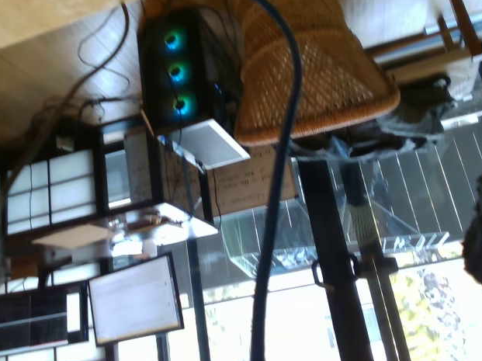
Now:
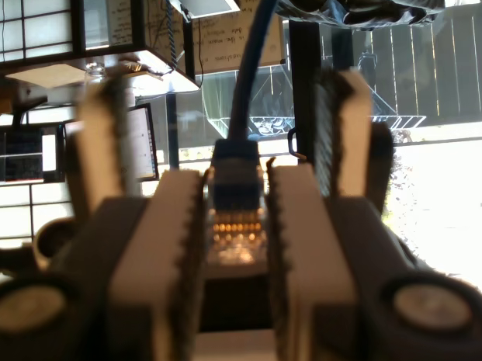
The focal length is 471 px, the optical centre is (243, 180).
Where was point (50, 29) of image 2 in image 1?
[74, 193]
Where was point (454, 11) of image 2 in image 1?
[454, 132]
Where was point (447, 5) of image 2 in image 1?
[446, 129]
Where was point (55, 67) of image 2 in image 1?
[79, 228]
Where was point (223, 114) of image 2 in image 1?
[244, 251]
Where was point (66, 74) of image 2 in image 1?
[89, 234]
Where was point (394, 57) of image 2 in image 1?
[405, 180]
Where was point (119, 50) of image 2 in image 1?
[139, 206]
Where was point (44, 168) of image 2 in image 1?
[69, 329]
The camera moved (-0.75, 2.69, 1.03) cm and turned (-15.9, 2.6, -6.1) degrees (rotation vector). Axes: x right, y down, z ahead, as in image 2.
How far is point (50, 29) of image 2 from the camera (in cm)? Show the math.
Same point in image 1: (74, 193)
Lens distortion: small
Without the rotation = (74, 193) rotated by (15.9, -2.6, 6.1) degrees = (49, 38)
Parallax in y = 38 - 29 = 9 px, too small to triangulate
Depth by eye ≈ 244.3 cm
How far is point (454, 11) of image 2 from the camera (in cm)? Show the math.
Same point in image 1: (454, 132)
Lens distortion: small
Without the rotation = (454, 132) rotated by (15.9, -2.6, 6.1) degrees = (452, 19)
Parallax in y = 19 - 11 = 8 px, too small to triangulate
Depth by eye ≈ 305.3 cm
